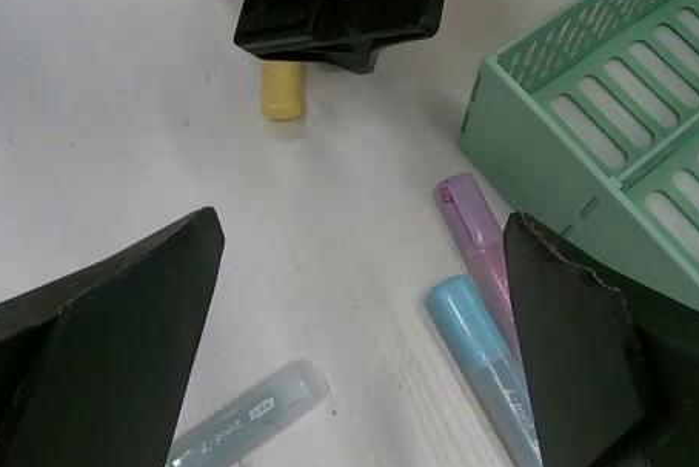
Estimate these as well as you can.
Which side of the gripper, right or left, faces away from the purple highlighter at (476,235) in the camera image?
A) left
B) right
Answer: A
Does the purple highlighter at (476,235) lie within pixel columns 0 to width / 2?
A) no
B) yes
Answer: A
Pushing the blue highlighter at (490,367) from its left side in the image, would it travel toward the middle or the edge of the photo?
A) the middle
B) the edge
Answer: B
